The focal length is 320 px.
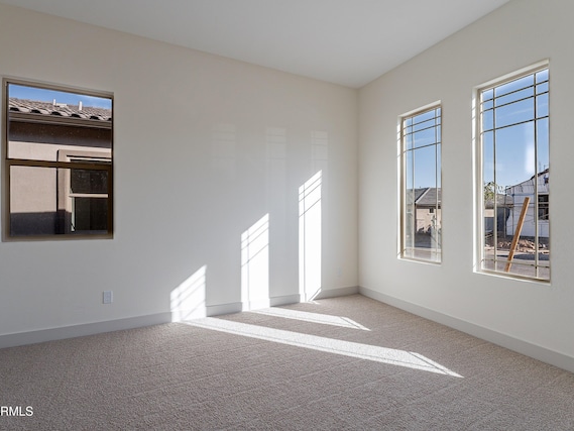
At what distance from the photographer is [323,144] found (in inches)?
183

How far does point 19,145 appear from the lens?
3.02m

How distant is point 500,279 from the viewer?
301 centimetres

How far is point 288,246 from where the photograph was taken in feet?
14.3

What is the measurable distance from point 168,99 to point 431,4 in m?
2.81

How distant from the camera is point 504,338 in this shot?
2.96 metres

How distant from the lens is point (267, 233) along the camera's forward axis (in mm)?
4220

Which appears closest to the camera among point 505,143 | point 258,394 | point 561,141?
point 258,394

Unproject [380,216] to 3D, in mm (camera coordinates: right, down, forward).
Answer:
(1323, 15, 4527)

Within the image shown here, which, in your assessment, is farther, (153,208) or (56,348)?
(153,208)

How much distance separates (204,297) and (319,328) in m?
1.40

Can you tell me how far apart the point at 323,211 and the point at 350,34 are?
7.39 ft

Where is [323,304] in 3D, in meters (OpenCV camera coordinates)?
(0.49, 1.21, 4.37)

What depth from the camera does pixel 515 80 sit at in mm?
3011

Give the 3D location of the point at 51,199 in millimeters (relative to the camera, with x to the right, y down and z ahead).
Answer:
(-2337, -160, 3149)

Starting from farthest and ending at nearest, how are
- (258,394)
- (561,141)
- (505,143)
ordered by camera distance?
1. (505,143)
2. (561,141)
3. (258,394)

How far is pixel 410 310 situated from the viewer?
4.01 meters

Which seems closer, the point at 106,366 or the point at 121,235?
the point at 106,366

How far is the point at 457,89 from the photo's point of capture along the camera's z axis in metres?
3.42

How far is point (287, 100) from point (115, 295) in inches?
125

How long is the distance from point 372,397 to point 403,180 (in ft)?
9.50

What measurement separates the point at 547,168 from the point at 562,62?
0.84m

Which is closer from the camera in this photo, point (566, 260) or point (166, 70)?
point (566, 260)
